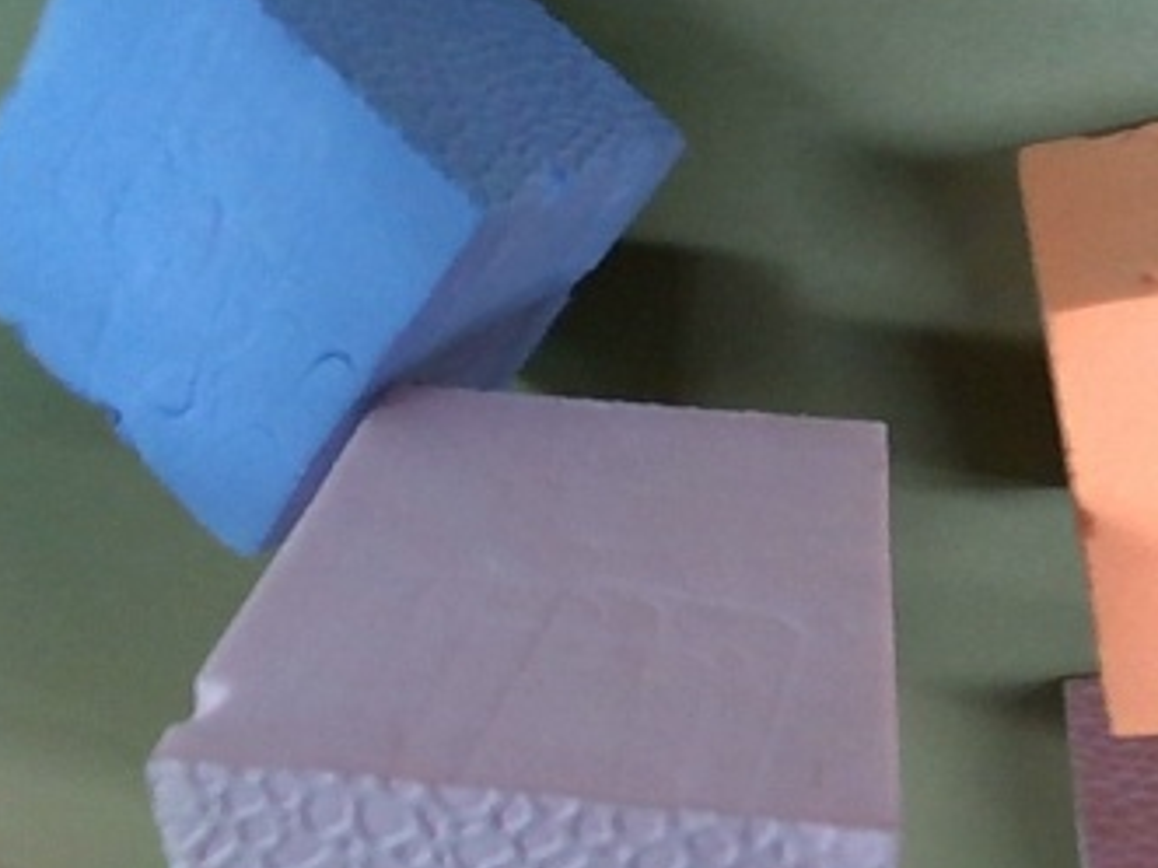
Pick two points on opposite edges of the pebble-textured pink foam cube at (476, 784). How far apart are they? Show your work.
Actual size ≈ 6.0 cm
Edges: (156, 759), (895, 819)
Size in the image = √((895 - 156)² + (819 - 759)²) = 741 px
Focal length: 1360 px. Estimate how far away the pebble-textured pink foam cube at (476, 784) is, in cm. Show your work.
Depth = focal length · actual size / size in the image = 1360 · 6.0 / 741 = 11.0 cm
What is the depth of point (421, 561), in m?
0.133
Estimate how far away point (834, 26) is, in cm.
19.2
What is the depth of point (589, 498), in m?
0.143
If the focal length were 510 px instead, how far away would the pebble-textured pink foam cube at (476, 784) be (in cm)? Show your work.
Depth = focal length · actual size / size in the image = 510 · 6.0 / 741 = 4.1 cm
